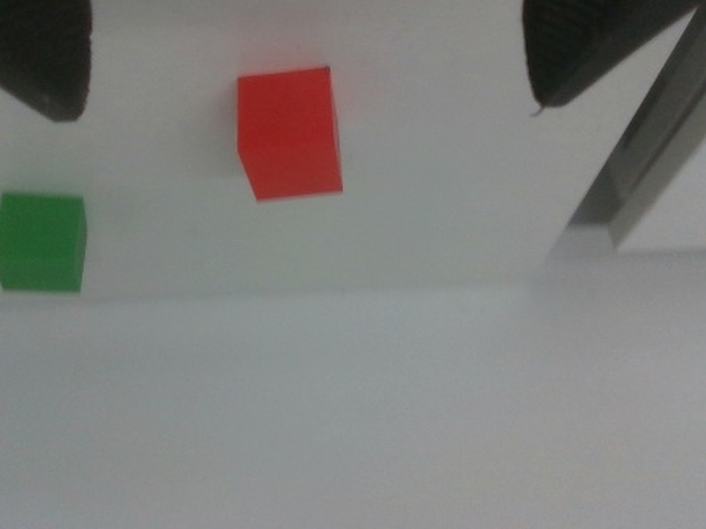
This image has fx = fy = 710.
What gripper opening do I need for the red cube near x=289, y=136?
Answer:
~0.053 m
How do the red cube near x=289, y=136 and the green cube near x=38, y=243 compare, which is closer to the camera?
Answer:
The red cube
